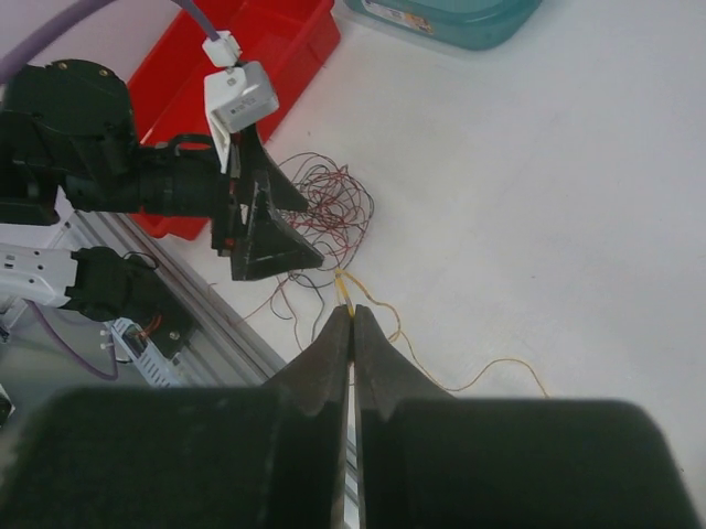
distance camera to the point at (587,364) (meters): 0.432
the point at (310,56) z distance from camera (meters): 0.642
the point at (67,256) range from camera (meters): 0.510
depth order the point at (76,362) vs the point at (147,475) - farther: point at (76,362)
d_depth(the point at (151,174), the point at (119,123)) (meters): 0.051
